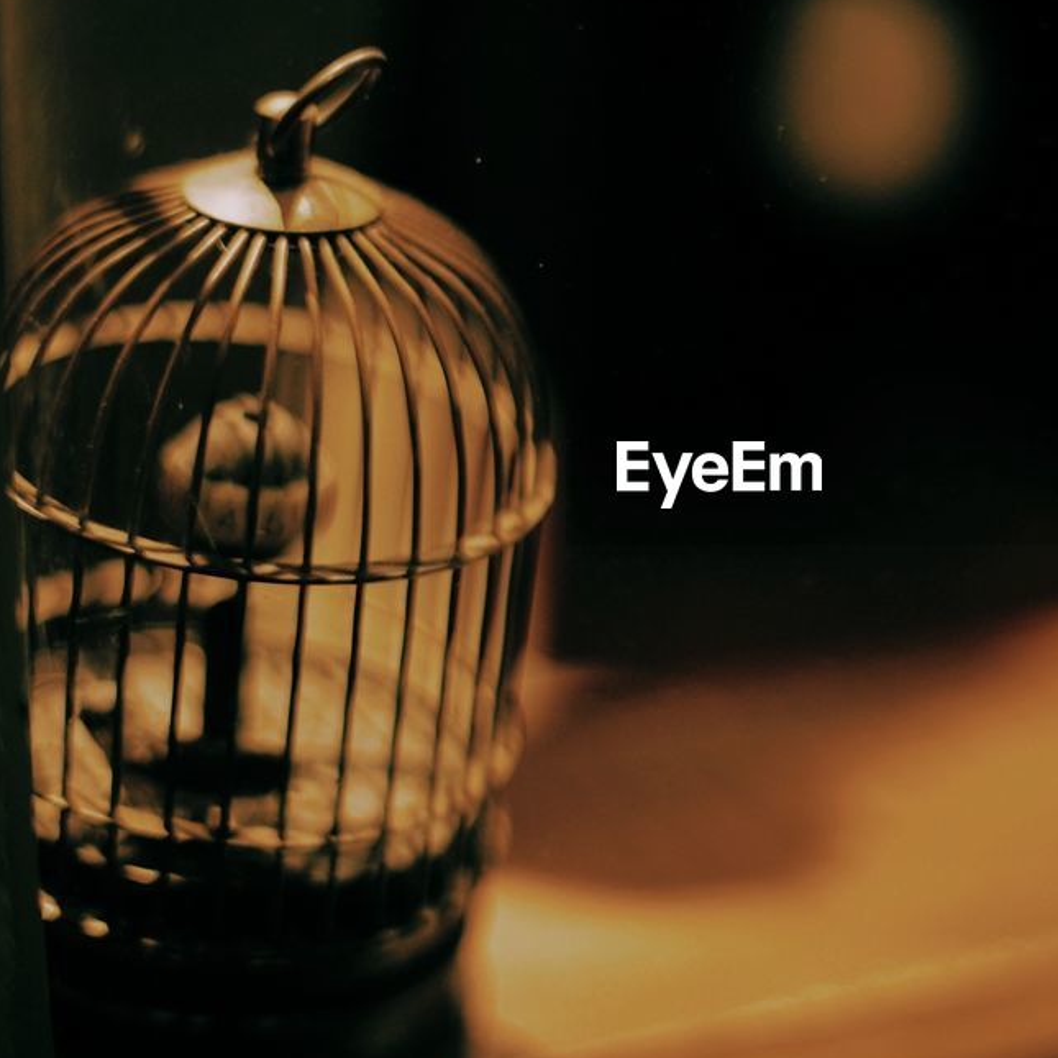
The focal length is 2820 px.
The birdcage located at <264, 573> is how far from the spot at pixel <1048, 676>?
It's about 392 mm.

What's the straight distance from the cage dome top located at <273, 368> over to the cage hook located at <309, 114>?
63 mm or so.

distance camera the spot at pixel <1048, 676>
That's 1031 mm.

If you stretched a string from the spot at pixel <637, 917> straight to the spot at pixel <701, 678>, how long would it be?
My estimate is 117 mm.

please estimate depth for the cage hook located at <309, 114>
Looks like 679 mm.

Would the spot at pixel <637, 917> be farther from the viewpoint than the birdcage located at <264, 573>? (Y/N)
Y.

